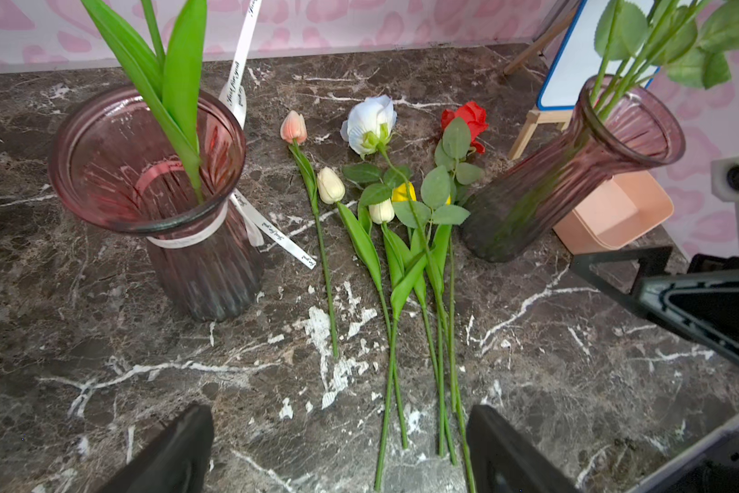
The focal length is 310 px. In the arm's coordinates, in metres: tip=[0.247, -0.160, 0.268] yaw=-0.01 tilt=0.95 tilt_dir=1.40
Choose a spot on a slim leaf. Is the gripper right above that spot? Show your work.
Slim leaf: at (183, 59)
Going straight down, the gripper lands at: (284, 413)
Offset right in the image ~ -0.080 m
Offset up in the image ~ 0.153 m
Image right, in the arm's axes = (cos(yaw), sin(yaw)) = (cos(-0.01), sin(-0.01)) = (1.000, -0.010)
Image up, in the arm's axes = (-sin(yaw), cos(yaw)) = (0.010, 1.000)
Move = offset right * image right + offset up * image up = -0.080 * (1.000, -0.010) + 0.153 * (0.010, 1.000) = (-0.078, 0.154) m
New position = tip + move = (0.247, -0.160) + (-0.078, 0.154) = (0.169, -0.006) m
Distance to move = sqrt((-0.078)**2 + 0.154**2) = 0.173 m
Lined up (within 0.02 m)? 0.173 >= 0.02, so no
